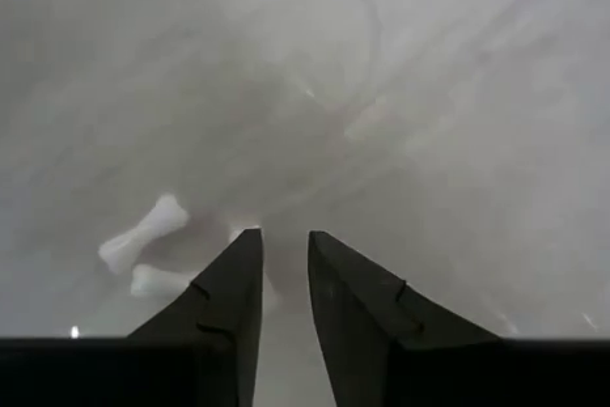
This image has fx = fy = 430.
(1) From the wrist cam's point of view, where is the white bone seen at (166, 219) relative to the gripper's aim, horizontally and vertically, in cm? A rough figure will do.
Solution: left by 3 cm, up by 1 cm
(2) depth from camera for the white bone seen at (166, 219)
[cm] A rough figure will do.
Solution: 11 cm
